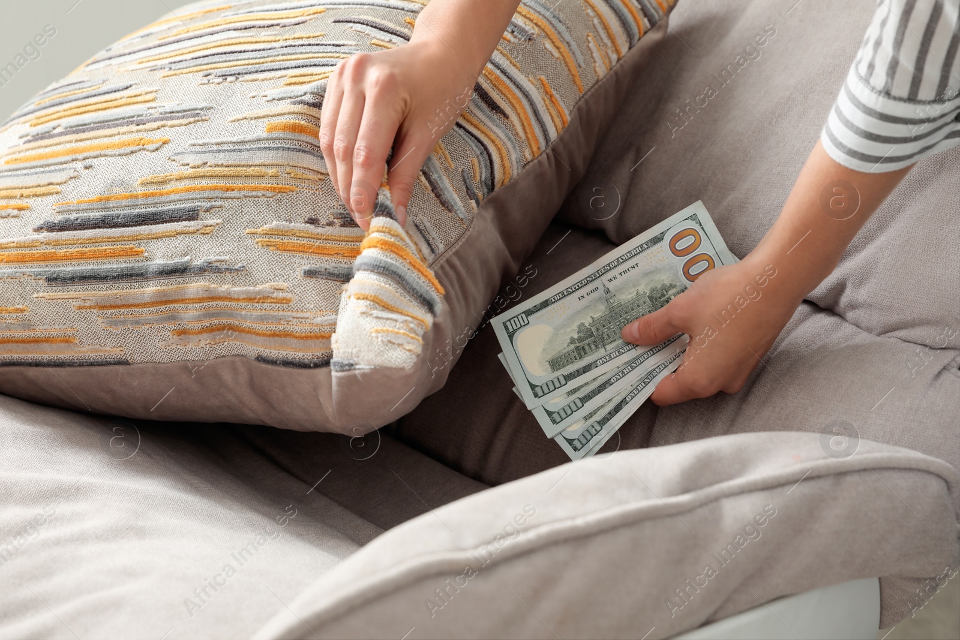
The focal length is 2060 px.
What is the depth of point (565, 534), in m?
1.149
